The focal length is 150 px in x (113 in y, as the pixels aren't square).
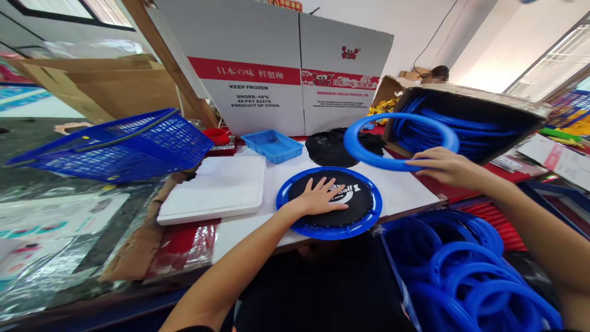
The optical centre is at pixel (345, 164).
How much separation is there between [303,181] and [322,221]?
0.166 m

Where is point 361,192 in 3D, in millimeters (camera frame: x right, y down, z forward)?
(48, 113, 455)

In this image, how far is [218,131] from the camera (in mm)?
539

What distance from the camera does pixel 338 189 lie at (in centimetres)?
44.8

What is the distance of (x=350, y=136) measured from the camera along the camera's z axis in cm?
42.2

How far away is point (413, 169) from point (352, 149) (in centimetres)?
16.4

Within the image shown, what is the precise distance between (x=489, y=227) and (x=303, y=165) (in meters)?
0.892

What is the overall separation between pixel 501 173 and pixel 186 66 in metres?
1.305

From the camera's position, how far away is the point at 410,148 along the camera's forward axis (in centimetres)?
70.0

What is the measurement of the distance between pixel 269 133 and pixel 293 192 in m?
0.382

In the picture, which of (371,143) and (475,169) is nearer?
(475,169)

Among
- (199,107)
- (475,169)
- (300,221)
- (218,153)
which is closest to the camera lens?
(475,169)

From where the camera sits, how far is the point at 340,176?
0.502m

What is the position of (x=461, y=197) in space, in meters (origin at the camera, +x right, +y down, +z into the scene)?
(0.426, 0.161, 0.547)

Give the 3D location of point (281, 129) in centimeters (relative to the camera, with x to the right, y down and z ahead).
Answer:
(-27.7, -19.7, 63.9)

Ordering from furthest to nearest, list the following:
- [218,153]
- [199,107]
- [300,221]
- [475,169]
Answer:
[218,153], [199,107], [300,221], [475,169]

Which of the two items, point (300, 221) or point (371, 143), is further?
point (371, 143)

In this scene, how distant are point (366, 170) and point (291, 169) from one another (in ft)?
0.898

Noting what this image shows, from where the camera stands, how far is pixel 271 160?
0.523m

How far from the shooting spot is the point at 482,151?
559 millimetres

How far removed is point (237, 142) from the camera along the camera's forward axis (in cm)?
61.0

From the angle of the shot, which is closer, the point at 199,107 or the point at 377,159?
the point at 377,159

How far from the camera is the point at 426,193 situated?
1.700 feet
